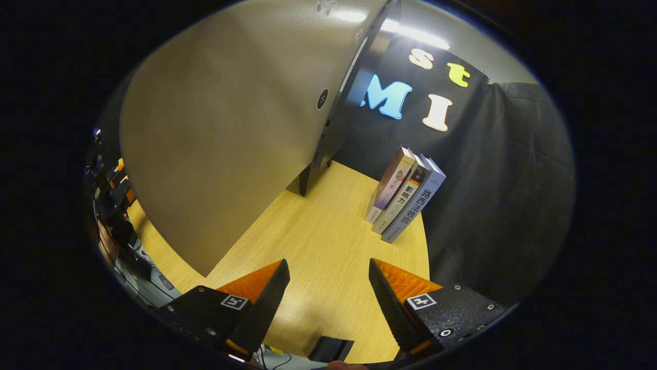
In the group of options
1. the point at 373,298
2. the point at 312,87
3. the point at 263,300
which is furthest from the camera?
the point at 373,298

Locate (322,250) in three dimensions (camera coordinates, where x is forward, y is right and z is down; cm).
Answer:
(32.3, -1.6, 14.7)

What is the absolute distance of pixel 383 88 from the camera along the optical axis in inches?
27.85

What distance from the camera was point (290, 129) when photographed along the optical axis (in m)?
0.19

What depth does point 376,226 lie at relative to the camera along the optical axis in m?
0.40

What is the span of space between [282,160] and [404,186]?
0.846 ft

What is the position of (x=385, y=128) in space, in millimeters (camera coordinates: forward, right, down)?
(774, 293, -361)

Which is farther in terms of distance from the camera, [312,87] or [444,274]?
[444,274]

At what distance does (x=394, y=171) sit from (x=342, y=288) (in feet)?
0.99

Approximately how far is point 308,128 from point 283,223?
9.44 inches

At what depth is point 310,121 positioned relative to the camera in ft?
0.76

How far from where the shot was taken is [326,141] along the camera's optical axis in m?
0.35

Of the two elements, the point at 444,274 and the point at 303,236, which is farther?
the point at 444,274

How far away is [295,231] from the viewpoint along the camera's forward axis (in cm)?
34.7

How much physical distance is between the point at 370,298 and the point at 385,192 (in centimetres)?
27.5

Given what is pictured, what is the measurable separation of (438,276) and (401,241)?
521 mm

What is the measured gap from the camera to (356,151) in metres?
0.84

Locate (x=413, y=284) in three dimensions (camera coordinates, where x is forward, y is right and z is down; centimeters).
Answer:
(8.2, 5.7, 7.3)

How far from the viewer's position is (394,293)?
77mm

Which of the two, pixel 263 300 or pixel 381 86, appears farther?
pixel 381 86

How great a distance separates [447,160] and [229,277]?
1090 mm

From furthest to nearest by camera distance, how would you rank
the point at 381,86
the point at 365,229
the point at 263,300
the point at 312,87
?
1. the point at 381,86
2. the point at 365,229
3. the point at 312,87
4. the point at 263,300

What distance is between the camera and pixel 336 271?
0.29m
